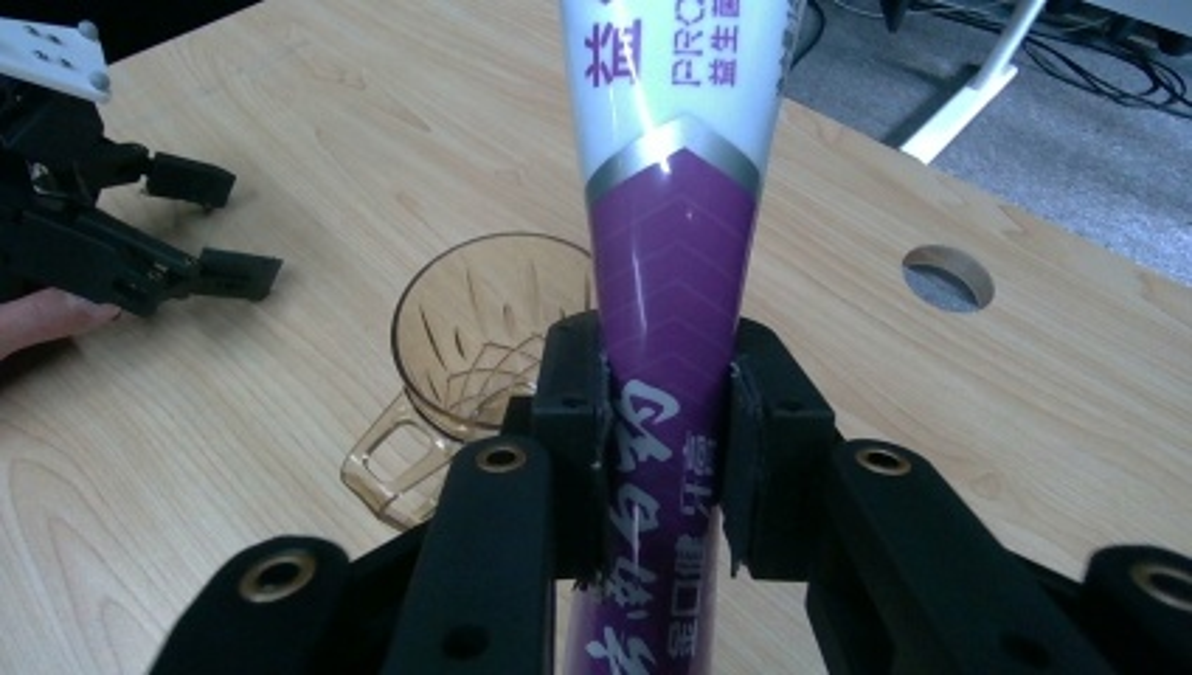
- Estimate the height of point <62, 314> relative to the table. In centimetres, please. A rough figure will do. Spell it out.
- four centimetres
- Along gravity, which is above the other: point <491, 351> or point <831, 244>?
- point <491, 351>
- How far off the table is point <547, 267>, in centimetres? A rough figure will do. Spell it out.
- nine centimetres
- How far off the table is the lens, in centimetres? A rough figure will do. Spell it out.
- twenty-six centimetres
